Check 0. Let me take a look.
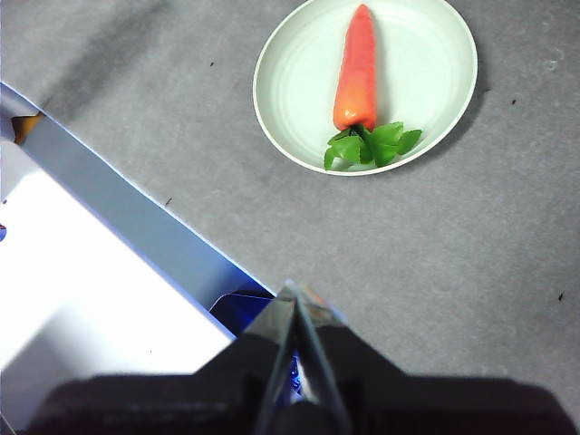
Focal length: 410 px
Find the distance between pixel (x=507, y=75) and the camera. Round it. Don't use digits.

Thirty-six centimetres.

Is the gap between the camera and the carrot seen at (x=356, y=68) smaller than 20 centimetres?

No.

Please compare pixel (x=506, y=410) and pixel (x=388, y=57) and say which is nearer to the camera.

Pixel (x=506, y=410).

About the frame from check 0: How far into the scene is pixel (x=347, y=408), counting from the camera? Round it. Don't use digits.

Seven centimetres.

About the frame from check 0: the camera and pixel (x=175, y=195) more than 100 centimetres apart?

No.

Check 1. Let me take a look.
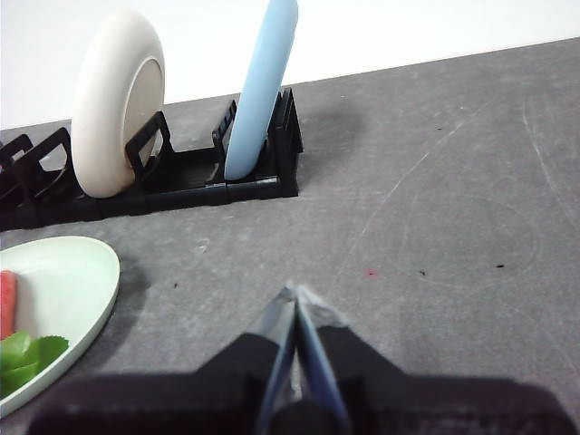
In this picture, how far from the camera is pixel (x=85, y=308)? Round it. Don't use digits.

Thirty-three centimetres.

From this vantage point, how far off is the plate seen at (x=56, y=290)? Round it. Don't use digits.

Thirty-six centimetres.

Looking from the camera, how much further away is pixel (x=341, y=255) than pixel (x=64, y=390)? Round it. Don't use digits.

Twenty-eight centimetres.

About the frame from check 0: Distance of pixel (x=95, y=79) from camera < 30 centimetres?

No.

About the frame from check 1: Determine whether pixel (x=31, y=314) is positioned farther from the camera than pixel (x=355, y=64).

No.

